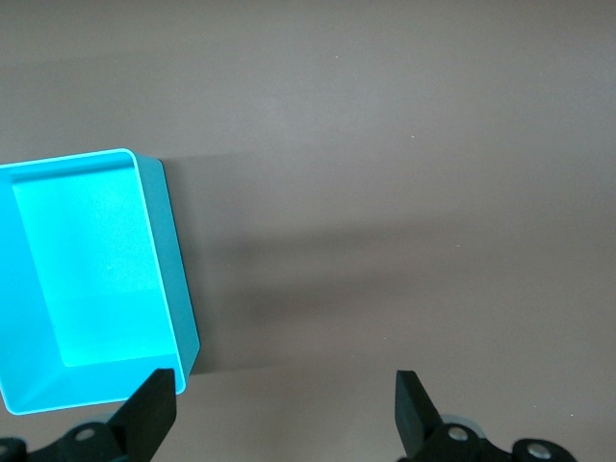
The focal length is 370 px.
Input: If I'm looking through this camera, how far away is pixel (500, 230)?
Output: 555 millimetres
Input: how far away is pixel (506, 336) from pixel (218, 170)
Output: 514 millimetres
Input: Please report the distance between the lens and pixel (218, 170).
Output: 534 millimetres
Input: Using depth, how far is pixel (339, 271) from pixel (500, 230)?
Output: 248 millimetres
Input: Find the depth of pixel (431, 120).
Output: 524 millimetres
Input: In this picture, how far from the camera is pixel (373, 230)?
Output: 553 millimetres
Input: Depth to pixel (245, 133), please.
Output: 525 millimetres
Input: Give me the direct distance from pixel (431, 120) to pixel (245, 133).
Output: 262 millimetres
